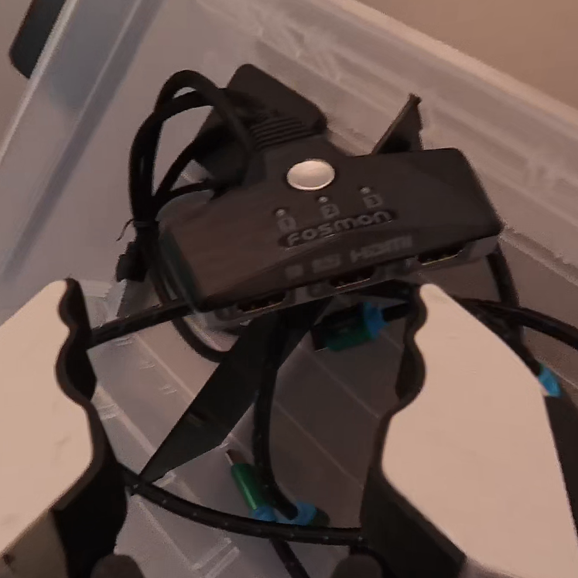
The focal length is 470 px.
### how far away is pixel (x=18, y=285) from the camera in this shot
27.6cm

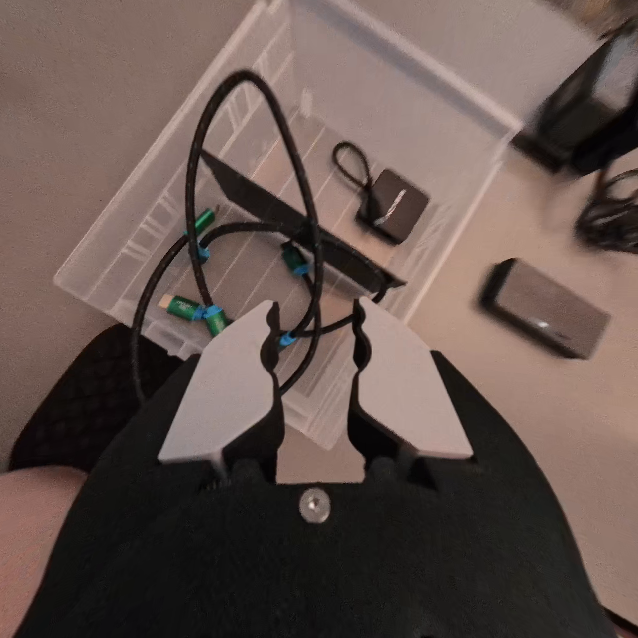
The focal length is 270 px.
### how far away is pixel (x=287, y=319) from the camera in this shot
28.4cm

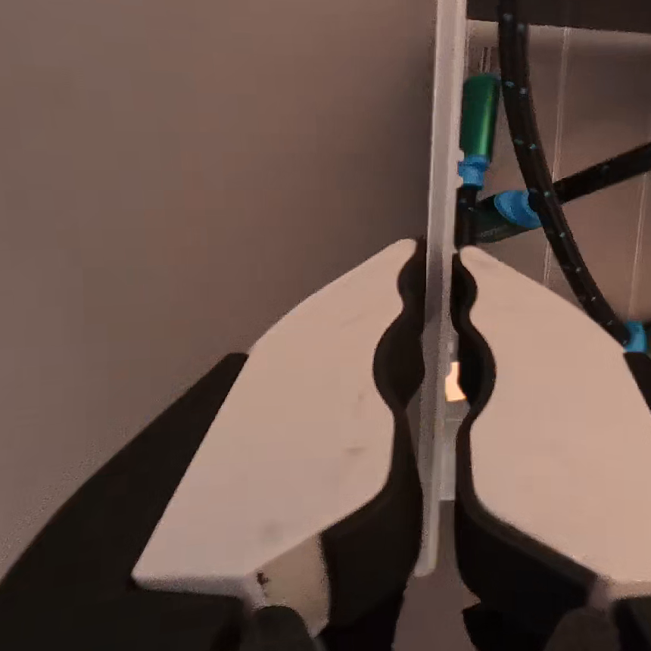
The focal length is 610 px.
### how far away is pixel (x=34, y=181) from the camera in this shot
22.2cm

